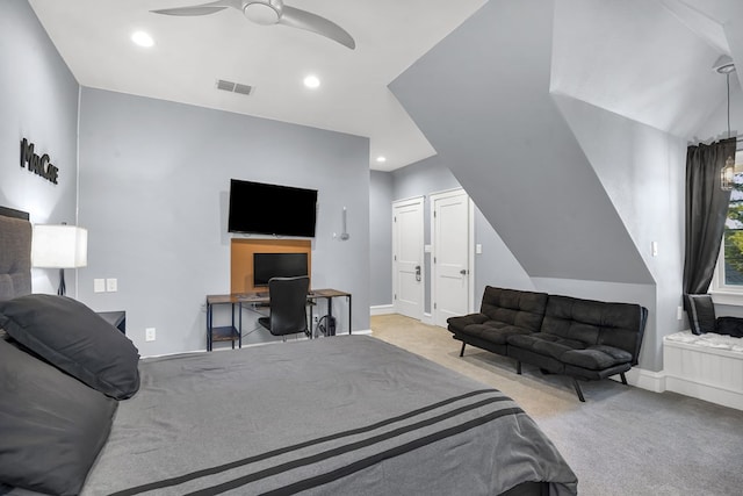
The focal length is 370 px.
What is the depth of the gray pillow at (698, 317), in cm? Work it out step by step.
Endpoints: (700, 294), (700, 335)
Physical size ≈ 37.3 cm
Size in the image = 335 - 294 = 41 px
Distance = focal length · physical size / size in the image = 370 · 37.3 / 41 = 336.6 cm
